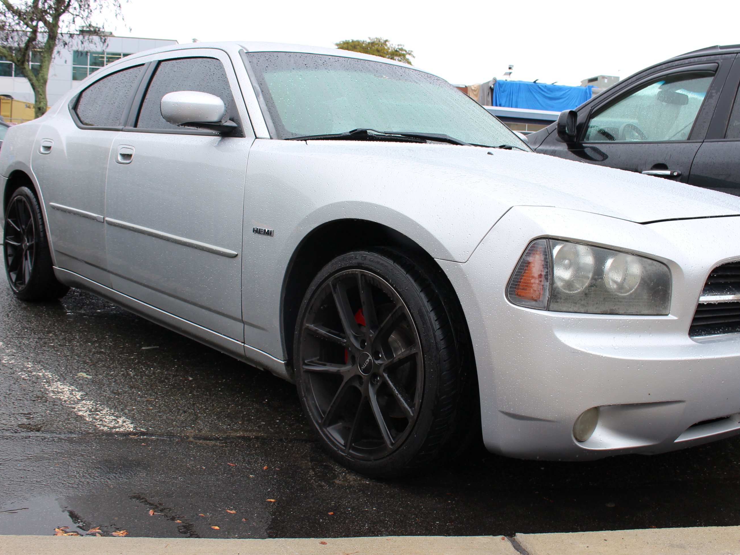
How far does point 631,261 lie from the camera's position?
2.05 m

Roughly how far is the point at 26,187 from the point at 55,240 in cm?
67

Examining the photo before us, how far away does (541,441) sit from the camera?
6.90 feet

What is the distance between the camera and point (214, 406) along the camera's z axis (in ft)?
10.4

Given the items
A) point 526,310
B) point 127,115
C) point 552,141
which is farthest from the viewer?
point 552,141

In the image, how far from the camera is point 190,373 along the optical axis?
357cm

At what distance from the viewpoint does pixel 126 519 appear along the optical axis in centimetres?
216

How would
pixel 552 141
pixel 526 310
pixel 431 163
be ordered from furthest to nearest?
1. pixel 552 141
2. pixel 431 163
3. pixel 526 310

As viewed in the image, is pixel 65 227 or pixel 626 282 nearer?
pixel 626 282

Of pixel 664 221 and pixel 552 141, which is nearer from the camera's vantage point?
pixel 664 221

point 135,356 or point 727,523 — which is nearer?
point 727,523

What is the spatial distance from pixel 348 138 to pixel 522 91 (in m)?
21.2

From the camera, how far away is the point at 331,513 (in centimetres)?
224

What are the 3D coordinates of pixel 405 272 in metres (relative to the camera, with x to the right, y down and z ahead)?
(0.11, -0.01, 2.29)

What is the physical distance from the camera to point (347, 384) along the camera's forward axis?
99.1 inches

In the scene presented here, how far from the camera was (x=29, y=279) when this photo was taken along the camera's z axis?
15.1ft

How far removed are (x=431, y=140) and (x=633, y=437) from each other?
1527mm

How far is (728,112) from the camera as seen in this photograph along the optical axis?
4.05m

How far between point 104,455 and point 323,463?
76 centimetres

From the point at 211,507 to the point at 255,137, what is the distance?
141 cm

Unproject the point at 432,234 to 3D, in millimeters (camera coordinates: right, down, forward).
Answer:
(185, -126, 2194)

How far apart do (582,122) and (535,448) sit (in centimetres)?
319

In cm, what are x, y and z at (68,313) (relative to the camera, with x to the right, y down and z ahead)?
(-186, 22, 467)
